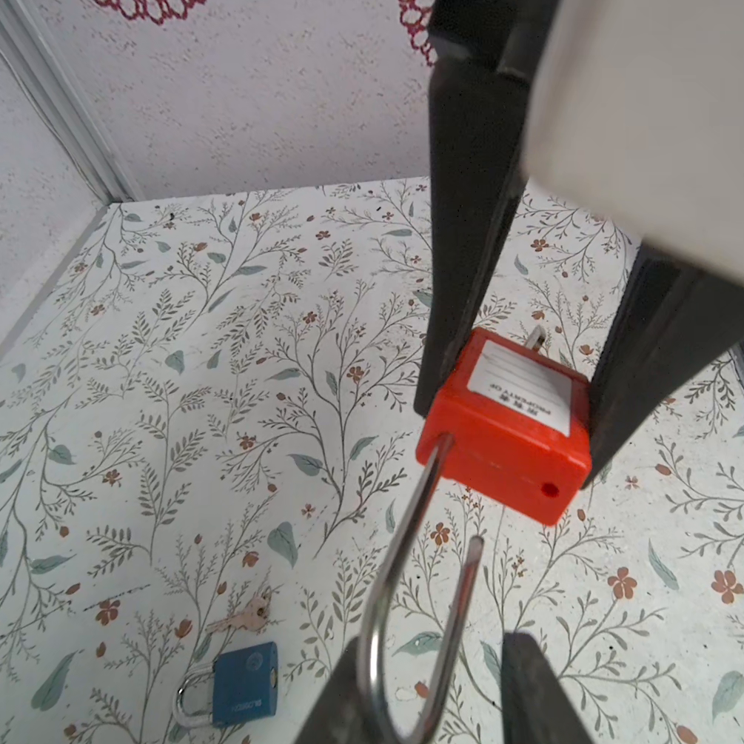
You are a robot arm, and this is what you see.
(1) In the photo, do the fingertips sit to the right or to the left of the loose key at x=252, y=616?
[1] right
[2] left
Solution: 1
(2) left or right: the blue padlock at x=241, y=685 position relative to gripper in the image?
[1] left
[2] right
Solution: 1
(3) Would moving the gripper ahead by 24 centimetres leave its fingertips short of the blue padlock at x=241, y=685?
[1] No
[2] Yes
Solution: 1
